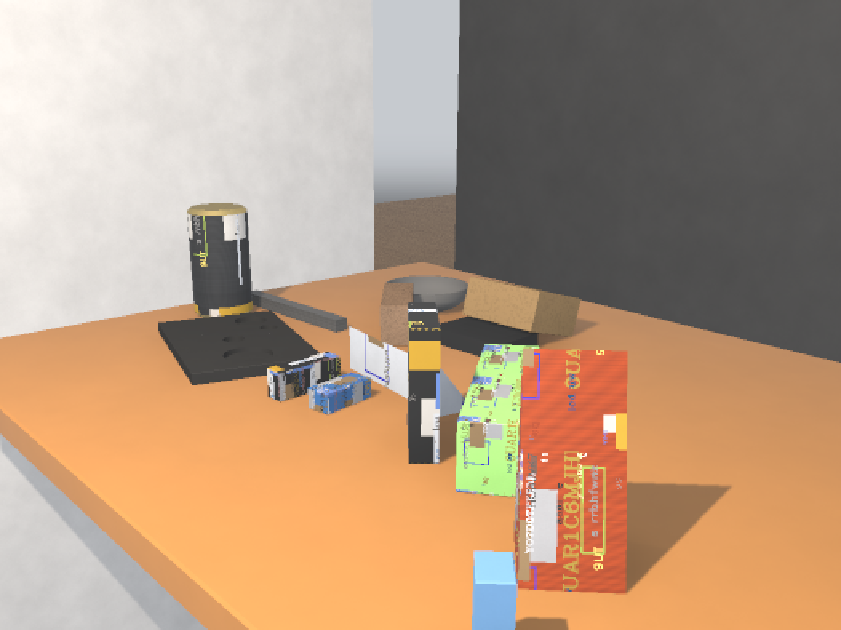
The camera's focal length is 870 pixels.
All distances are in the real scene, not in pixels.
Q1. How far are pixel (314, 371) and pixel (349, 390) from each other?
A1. 48 mm

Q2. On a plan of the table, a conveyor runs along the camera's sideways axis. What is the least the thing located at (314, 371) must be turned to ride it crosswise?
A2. 45°

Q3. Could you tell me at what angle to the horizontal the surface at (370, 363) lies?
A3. 90°

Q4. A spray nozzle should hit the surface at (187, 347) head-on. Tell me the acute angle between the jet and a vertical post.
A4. 1°

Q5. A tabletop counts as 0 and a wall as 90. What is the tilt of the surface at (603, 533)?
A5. 63°

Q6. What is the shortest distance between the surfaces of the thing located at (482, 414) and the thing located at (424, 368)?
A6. 18 mm

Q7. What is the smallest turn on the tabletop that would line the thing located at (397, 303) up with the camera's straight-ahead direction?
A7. 0°

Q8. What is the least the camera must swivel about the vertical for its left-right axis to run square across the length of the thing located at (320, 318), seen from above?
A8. 45°

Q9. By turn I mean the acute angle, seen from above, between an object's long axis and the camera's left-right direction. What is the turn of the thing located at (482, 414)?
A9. 80°

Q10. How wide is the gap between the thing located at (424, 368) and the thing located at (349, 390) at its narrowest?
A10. 63 mm

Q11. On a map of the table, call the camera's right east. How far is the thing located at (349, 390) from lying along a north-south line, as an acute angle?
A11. 39°

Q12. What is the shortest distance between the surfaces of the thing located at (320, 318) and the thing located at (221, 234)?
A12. 11 mm

